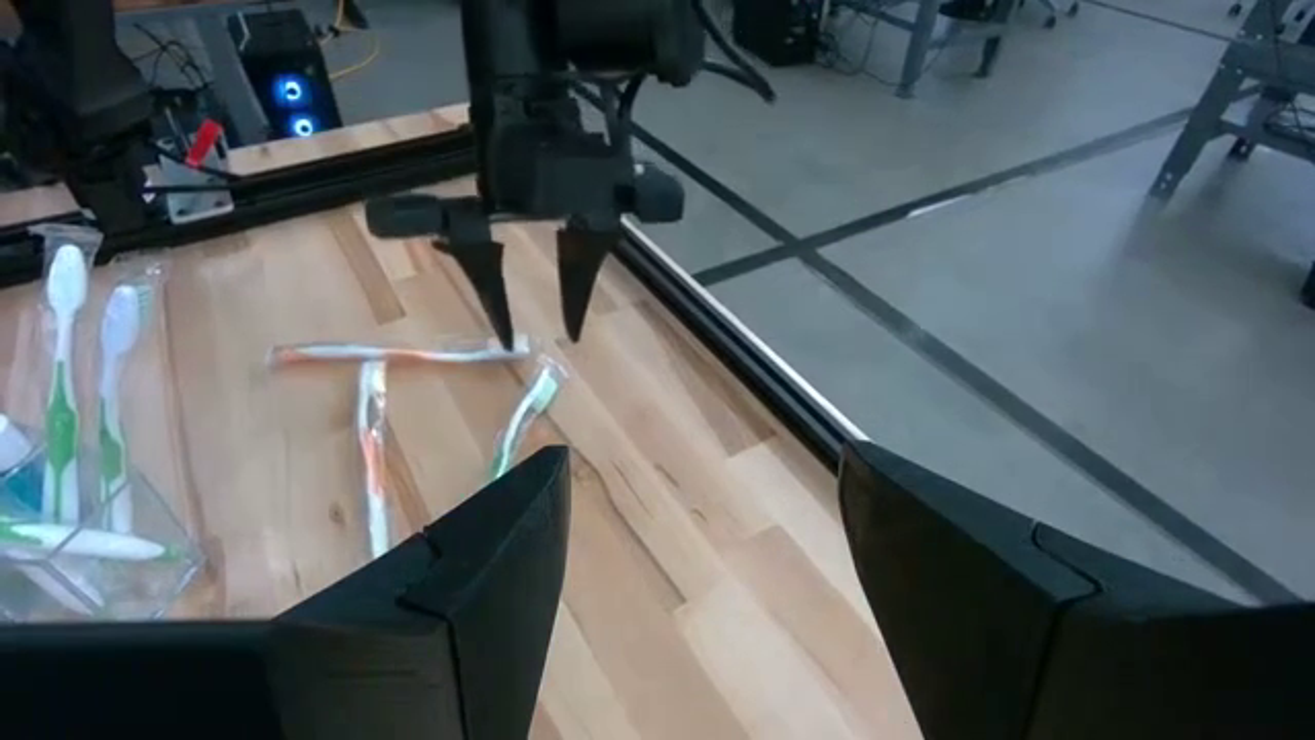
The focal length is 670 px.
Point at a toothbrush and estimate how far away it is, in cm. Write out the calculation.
Pixel: (66, 280)
Edge pixels: (64, 523), (67, 245)
Size in the image = √((67 − 64)² + (523 − 245)²) = 278 px
True size ≈ 13.4 cm
Depth = focal length × true size / size in the image = 670 × 13.4 / 278 = 32.3 cm
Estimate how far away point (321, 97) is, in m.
2.144
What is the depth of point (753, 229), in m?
2.215
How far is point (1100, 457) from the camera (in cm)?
153.8
